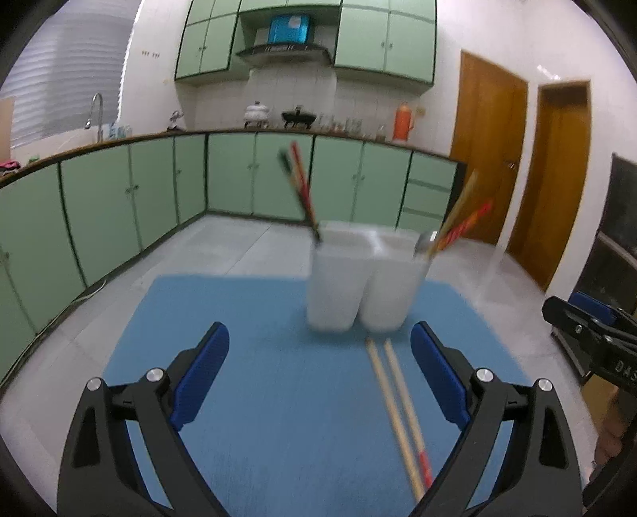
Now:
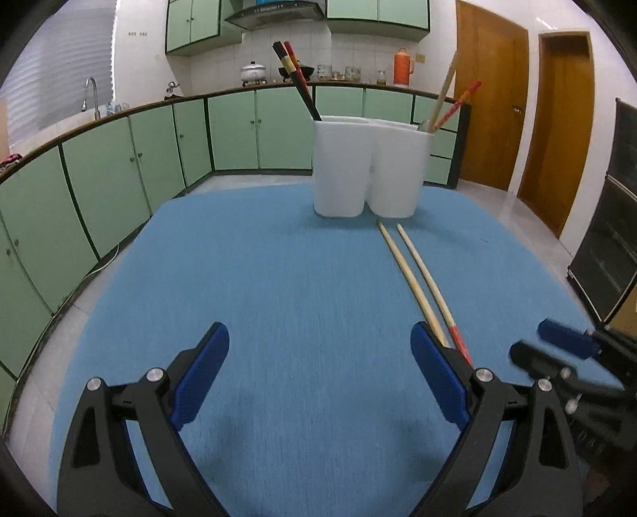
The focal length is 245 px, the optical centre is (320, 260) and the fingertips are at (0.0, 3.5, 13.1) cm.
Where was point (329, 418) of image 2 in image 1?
out of view
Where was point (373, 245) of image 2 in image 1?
[360, 368]
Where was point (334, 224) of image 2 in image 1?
[325, 341]
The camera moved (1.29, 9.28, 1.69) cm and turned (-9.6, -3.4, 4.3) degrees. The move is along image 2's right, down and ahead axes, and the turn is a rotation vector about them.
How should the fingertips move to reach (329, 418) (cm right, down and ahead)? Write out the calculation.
In image 1: out of view, so can't triangulate
Depth by eye ≈ 12.3 cm
Right of the camera ≈ 0.5 cm
Down from the camera ≈ 9.3 cm
Offset = (right, down, depth) - fingertips = (0.5, 9.3, 12.3) - (0.0, 3.5, 13.1) = (0.5, 5.8, -0.8) cm
Would closing now pinch that exact spot? no
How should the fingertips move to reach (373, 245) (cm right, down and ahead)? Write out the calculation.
In image 1: (360, 368)
Lens distortion: too large to triangulate
Depth by eye ≈ 26.4 cm
Right of the camera = (x - centre x) × depth / focal length = (373 - 320) × 26.4 / 245 = 5.7 cm
Down from the camera = (y - centre y) × depth / focal length = (245 - 260) × 26.4 / 245 = -1.6 cm
Offset = (right, down, depth) - fingertips = (5.7, -1.6, 26.4) - (0.0, 3.5, 13.1) = (5.7, -5.1, 13.3) cm
Would closing now pinch that exact spot? no
